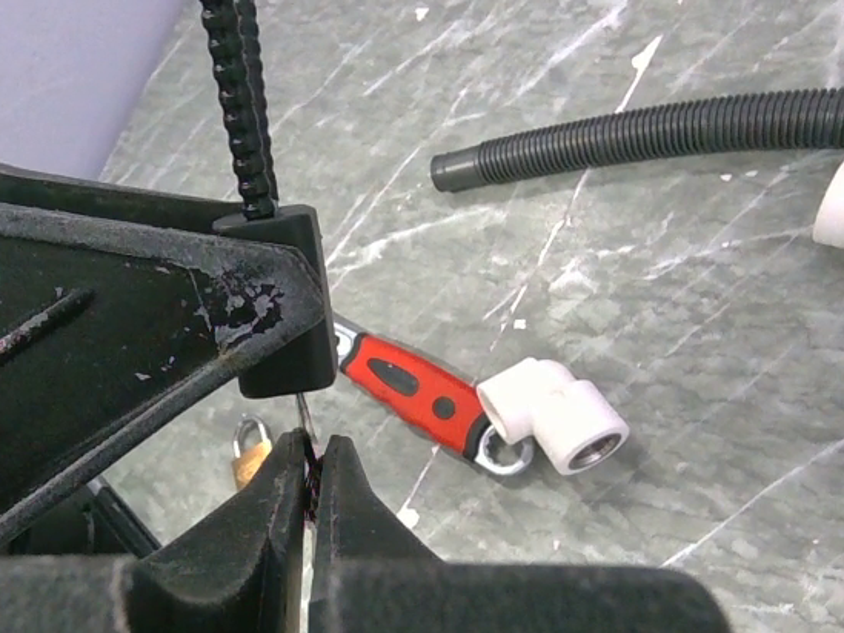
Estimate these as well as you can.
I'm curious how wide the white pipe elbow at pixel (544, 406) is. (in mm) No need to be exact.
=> It's about 60 mm across.
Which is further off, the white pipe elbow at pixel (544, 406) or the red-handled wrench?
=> The red-handled wrench is the more distant one.
